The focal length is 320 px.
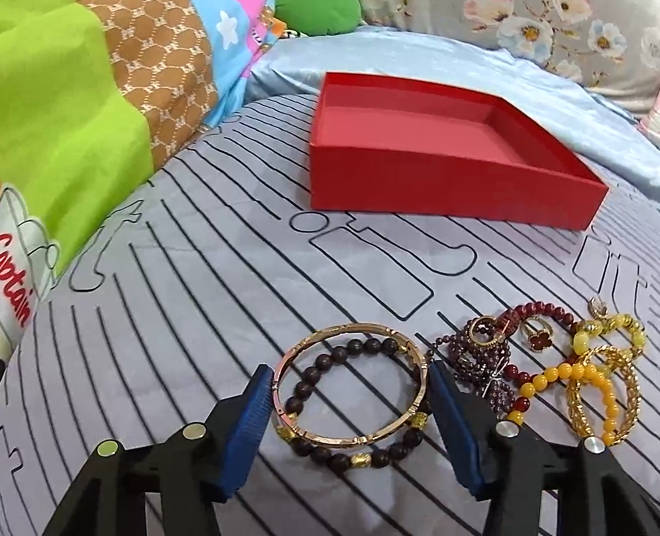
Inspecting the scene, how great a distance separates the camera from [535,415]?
118 mm

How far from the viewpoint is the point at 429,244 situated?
0.636 feet

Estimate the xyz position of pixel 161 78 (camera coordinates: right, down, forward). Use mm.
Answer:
(-176, -198, 252)

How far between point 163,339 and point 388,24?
4.050ft

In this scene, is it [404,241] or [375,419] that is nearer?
[375,419]

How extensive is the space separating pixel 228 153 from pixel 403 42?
2.716 ft

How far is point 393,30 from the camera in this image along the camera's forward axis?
0.896 m

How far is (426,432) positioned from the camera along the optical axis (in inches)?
4.62

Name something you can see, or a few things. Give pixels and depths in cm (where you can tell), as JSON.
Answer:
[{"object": "yellow bead bracelet", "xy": [591, 389]}, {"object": "floral pillow", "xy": [555, 12]}, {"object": "gold bangle", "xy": [348, 435]}, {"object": "dark bead bracelet", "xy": [333, 456]}, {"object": "empty red box", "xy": [452, 188], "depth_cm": 19.6}, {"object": "colourful cartoon quilt", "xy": [38, 131]}]

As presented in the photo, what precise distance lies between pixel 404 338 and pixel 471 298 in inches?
2.11

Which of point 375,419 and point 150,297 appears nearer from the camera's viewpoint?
point 375,419

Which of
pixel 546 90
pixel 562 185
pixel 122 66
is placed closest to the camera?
pixel 562 185

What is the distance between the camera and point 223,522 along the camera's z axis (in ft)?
0.290

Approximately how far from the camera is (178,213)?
0.700 feet

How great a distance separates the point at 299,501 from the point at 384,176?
18.1cm

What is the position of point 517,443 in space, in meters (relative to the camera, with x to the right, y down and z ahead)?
(0.046, 0.043, 0.060)

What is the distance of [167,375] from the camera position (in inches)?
5.16

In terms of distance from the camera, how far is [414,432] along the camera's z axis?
0.114m
